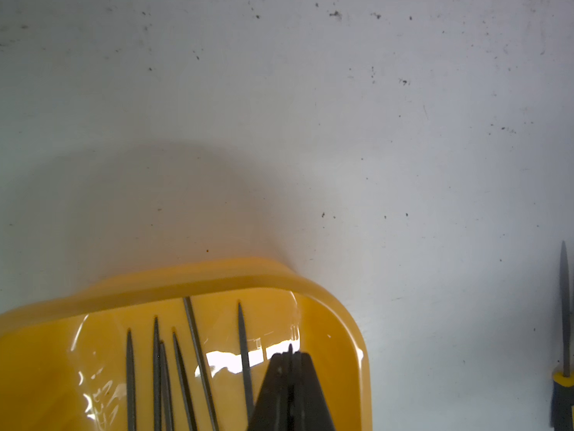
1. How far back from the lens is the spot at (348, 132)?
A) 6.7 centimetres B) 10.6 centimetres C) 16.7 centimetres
C)
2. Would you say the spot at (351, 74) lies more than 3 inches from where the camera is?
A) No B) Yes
B)
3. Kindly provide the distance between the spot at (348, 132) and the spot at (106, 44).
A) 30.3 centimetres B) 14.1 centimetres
B)
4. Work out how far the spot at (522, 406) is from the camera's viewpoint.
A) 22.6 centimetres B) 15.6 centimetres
A)
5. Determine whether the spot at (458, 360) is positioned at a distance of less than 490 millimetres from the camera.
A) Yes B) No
A)
